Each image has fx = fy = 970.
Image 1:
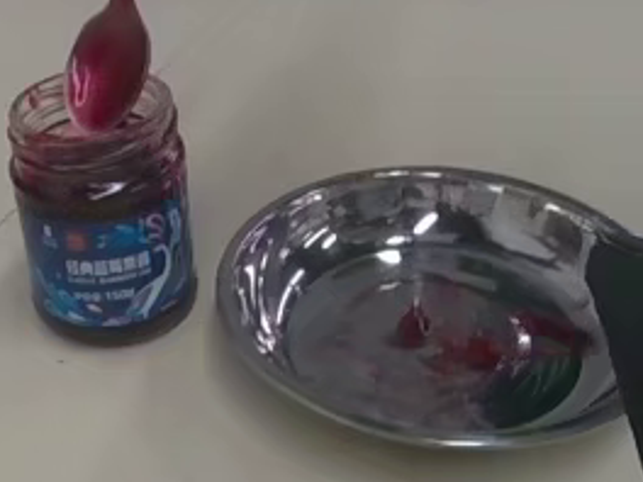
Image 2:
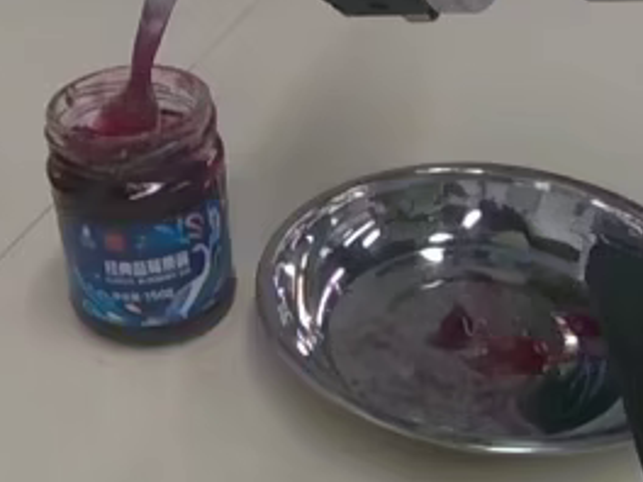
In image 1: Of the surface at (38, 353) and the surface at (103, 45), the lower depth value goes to the surface at (103, 45).
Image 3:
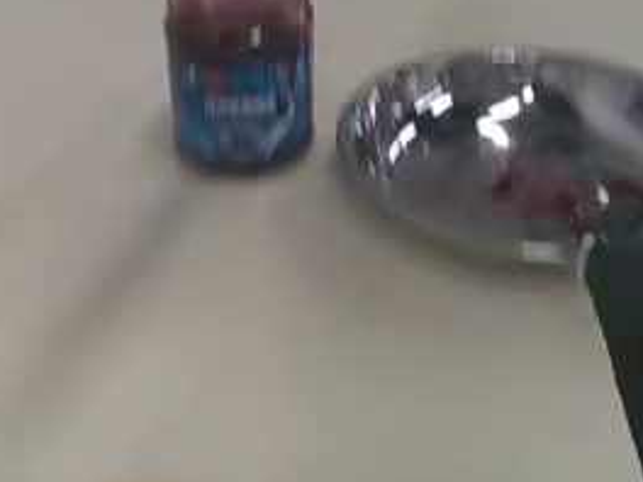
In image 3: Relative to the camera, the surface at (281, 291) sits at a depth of 32.7 cm.
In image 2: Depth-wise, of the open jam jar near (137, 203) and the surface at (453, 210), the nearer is the open jam jar near (137, 203).
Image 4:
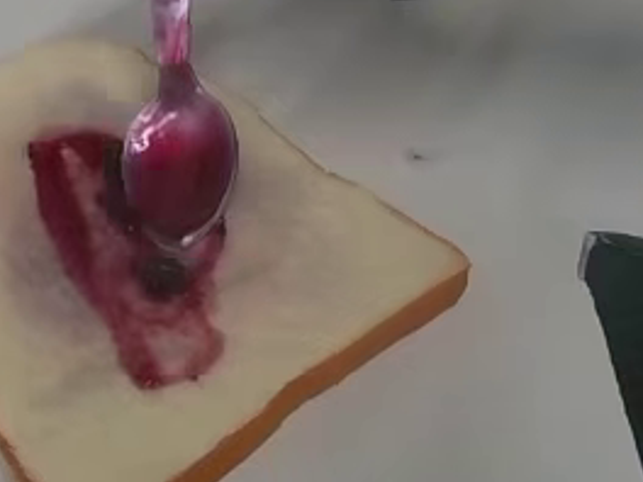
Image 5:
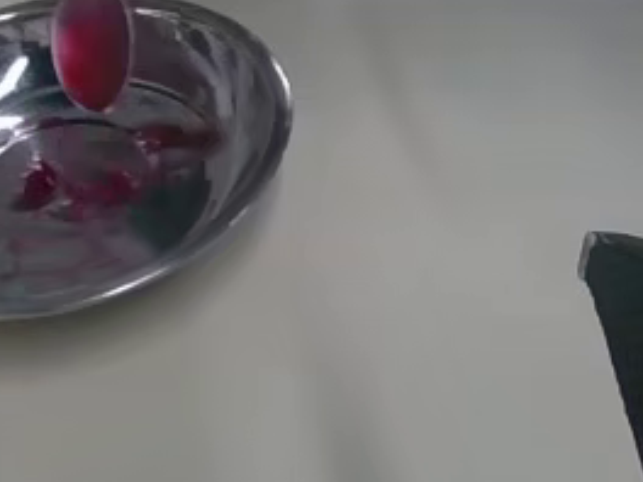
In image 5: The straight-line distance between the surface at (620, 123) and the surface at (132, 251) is 14.4 cm.
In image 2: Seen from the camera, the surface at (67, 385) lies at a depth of 30.5 cm.
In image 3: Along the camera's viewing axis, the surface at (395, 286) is 32.8 cm out.
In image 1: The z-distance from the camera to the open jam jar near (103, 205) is 28.4 cm.
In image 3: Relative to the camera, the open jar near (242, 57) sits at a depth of 34.1 cm.
